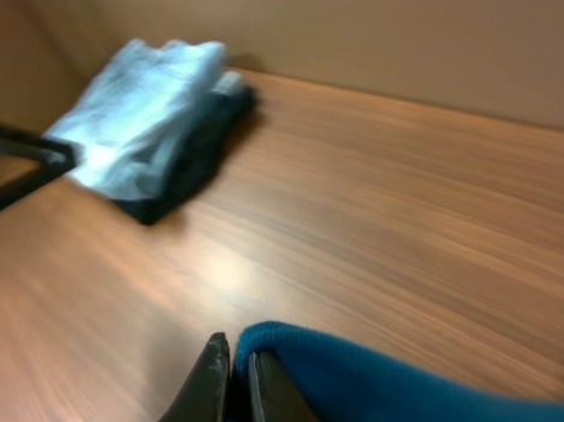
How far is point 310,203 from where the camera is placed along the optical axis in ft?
1.479

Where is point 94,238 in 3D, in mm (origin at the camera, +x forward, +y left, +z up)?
(512, 261, -39)

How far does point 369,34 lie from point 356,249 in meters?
0.247

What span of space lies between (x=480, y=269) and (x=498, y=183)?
99 mm

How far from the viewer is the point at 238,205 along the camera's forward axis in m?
0.478

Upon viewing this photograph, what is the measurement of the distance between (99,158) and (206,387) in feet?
1.680

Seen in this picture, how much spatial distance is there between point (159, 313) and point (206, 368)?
380 millimetres

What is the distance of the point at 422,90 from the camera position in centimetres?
47.7

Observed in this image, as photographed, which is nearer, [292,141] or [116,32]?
[292,141]

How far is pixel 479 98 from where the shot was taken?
443 mm

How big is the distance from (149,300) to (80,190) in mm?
262

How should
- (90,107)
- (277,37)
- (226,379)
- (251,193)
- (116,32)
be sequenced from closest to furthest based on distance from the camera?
1. (226,379)
2. (251,193)
3. (277,37)
4. (90,107)
5. (116,32)

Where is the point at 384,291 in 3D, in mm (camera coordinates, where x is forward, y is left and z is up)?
(372, -95, -75)

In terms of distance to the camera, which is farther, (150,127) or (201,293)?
(150,127)

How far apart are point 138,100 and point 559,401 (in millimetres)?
591

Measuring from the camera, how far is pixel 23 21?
67.0 cm

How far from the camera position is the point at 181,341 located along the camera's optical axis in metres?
0.394

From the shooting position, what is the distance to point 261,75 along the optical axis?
61.8 cm

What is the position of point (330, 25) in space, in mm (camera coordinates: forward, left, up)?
(468, -57, 223)

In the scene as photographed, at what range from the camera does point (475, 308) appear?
0.344 metres

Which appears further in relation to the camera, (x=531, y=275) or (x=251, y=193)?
(x=251, y=193)

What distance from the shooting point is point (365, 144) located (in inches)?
18.89

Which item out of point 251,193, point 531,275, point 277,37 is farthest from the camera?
point 277,37
